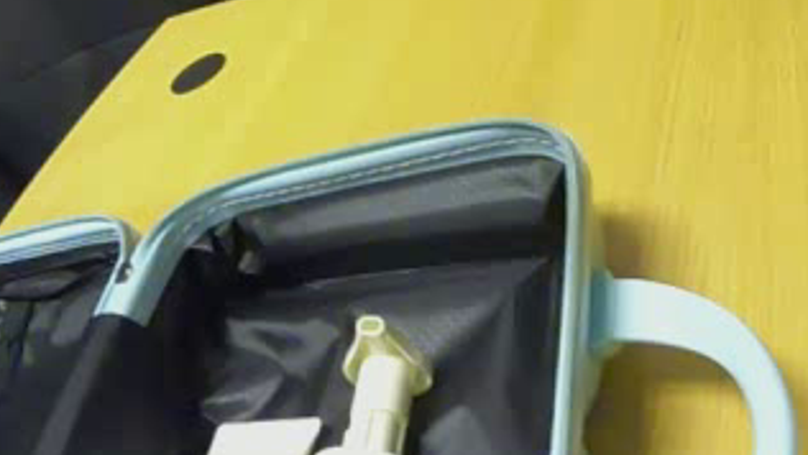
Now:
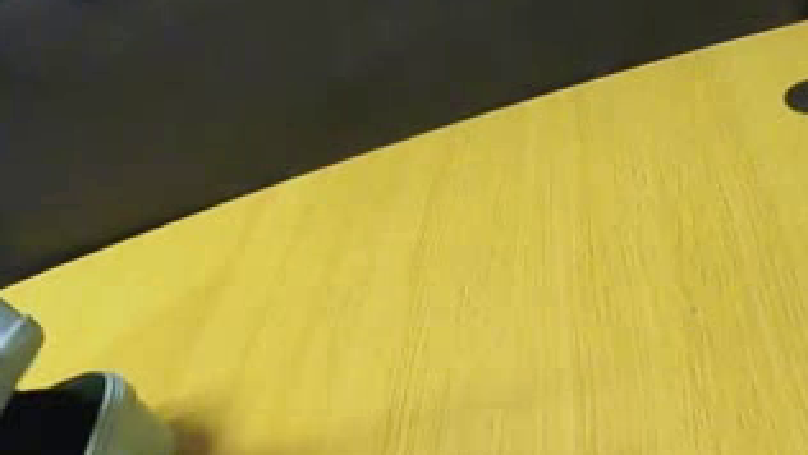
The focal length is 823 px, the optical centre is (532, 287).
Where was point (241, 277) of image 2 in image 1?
[625, 35]
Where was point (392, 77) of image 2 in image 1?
out of view
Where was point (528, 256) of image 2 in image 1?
out of view
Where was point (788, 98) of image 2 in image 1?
out of view
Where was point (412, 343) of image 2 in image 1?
out of view
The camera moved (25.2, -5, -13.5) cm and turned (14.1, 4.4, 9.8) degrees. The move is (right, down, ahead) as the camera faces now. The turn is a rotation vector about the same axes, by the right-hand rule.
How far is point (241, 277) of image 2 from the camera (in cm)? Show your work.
Same point in image 1: (625, 35)
Lens distortion: too large to triangulate
Depth by eye ≈ 68.7 cm
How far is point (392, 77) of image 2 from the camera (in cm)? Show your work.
Same point in image 1: out of view, so can't triangulate
Depth by eye ≈ 75.9 cm
